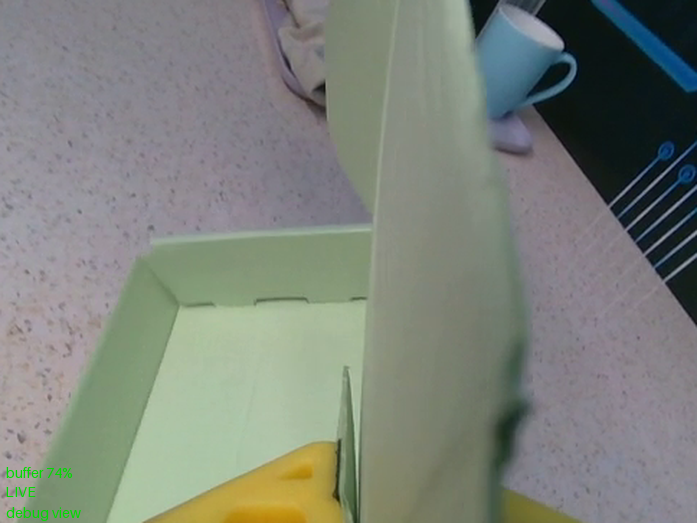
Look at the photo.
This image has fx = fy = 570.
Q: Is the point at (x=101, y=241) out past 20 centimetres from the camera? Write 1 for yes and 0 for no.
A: 1
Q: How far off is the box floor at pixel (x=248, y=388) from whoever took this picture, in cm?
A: 22.4
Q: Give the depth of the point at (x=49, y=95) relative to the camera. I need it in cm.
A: 37.7
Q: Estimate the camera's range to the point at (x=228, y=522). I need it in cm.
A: 6.7
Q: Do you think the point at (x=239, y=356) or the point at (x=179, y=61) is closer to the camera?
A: point at (x=239, y=356)
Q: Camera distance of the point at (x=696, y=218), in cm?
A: 56.0
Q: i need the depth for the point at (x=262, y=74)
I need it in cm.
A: 51.6
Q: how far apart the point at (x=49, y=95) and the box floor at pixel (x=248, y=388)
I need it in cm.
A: 27.5
